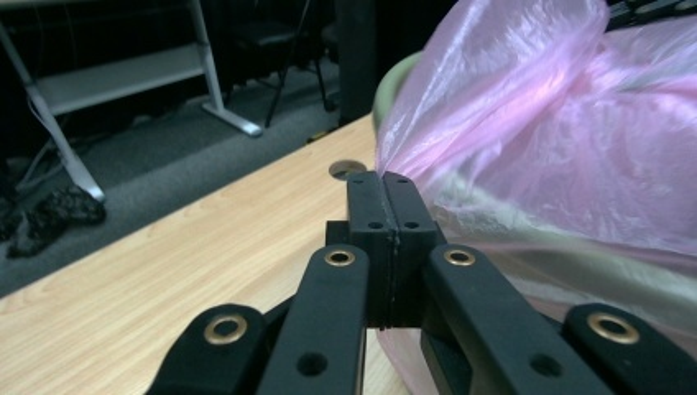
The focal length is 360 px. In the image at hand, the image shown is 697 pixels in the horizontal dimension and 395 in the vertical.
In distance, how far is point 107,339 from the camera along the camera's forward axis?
0.275 metres

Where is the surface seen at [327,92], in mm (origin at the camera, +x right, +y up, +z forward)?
(-131, 663, 2257)

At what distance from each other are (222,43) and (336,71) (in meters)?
0.867

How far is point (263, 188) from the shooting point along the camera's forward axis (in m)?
0.432

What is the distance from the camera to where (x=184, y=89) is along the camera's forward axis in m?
2.056

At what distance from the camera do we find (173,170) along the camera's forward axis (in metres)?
1.612

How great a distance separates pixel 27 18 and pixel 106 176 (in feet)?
2.168

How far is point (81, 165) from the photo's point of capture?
1.559 metres

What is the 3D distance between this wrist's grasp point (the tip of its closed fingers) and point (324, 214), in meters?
0.285

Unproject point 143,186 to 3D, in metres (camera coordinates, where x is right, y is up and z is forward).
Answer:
(-0.869, 0.047, 1.506)

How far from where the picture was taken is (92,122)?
178.7cm

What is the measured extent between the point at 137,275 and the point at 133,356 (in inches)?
3.28

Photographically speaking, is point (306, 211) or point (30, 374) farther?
point (306, 211)

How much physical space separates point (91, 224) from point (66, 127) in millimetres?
725

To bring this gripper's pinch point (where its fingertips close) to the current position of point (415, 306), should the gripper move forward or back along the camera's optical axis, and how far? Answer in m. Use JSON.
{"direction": "back", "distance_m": 0.023}

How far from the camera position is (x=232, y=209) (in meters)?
0.400

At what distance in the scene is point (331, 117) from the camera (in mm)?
2049

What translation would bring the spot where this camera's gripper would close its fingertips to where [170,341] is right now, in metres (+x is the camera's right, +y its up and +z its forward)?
(-0.148, -0.109, 0.163)

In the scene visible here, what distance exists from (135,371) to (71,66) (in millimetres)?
1844

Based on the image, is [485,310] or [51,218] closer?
[485,310]

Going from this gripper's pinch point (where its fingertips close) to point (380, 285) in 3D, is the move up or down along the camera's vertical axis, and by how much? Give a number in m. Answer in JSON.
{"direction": "down", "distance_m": 0.019}

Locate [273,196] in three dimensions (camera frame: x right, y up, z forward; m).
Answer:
(-0.088, 0.001, 0.419)

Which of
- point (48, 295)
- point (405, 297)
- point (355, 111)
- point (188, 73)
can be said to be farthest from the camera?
point (188, 73)

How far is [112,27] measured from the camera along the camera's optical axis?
5.296ft

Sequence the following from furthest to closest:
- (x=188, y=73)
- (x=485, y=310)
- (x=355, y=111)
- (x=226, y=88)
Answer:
(x=226, y=88) > (x=188, y=73) > (x=355, y=111) > (x=485, y=310)

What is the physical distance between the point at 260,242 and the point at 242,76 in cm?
215.3

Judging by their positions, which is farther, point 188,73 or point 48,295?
point 188,73
